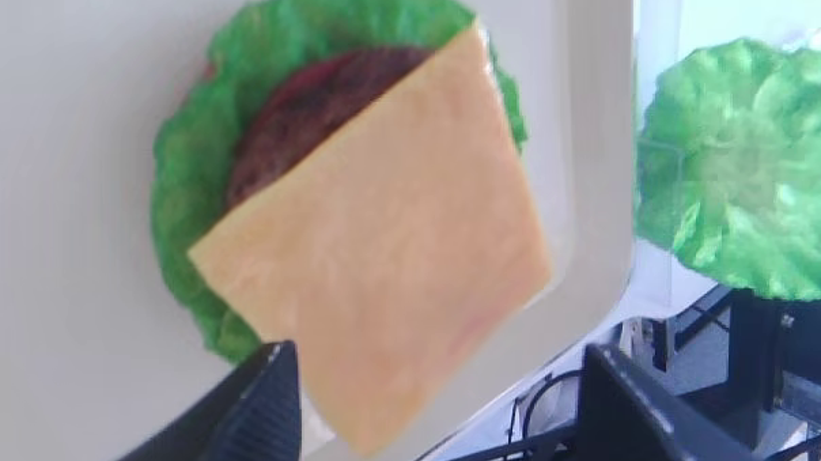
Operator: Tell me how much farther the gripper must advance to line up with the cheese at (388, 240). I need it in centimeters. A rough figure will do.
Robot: 5
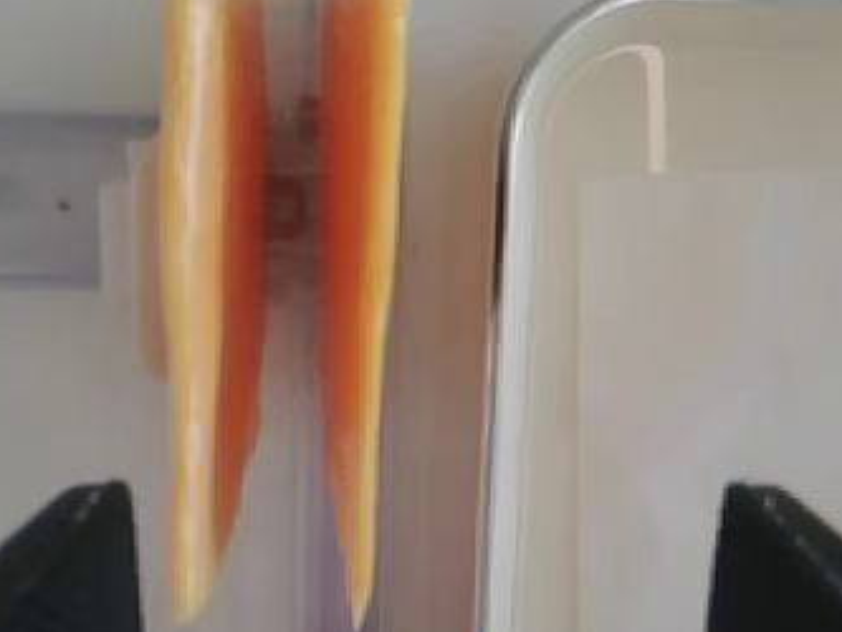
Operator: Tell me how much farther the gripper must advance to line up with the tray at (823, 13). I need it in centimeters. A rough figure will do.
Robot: 13
